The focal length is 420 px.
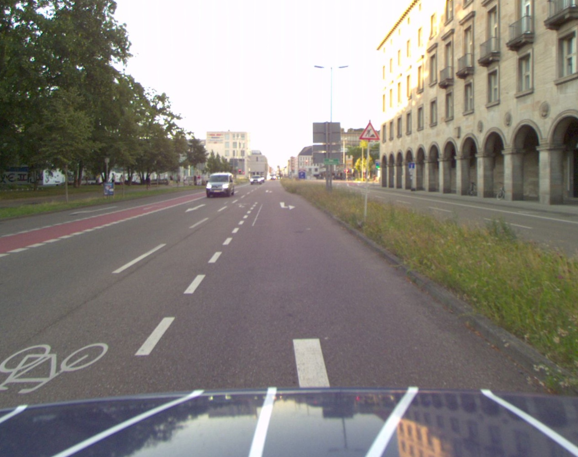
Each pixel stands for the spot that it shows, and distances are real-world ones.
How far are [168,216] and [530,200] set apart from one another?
881 inches

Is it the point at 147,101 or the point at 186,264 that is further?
the point at 147,101

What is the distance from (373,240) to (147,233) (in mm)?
7051

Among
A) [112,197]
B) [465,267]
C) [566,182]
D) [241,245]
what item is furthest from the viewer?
[112,197]

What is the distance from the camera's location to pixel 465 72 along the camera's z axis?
30.8 m

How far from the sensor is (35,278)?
7.19 m

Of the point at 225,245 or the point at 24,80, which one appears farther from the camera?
the point at 24,80

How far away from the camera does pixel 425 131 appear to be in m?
41.3

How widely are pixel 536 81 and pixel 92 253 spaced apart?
24.7 meters

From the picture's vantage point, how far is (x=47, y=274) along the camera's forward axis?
24.6 feet

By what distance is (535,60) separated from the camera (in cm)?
2331

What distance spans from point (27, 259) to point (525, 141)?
27.1 m

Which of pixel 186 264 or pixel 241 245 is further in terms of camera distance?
pixel 241 245

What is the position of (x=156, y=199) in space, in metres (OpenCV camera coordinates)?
(-9.83, -2.16, 30.20)

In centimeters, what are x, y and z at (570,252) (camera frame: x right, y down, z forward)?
(635, 48, 987)

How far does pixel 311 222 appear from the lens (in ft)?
46.7

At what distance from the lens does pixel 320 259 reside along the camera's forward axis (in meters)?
8.35

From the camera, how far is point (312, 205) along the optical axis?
69.8 ft

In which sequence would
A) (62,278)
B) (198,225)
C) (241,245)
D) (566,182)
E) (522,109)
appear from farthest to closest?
(566,182) > (522,109) > (198,225) > (241,245) > (62,278)

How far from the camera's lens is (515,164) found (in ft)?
86.1

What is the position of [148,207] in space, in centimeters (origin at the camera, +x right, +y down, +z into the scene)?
(-801, -126, 2322)

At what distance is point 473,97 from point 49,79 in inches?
1185

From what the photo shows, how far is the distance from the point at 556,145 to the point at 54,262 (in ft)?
79.4
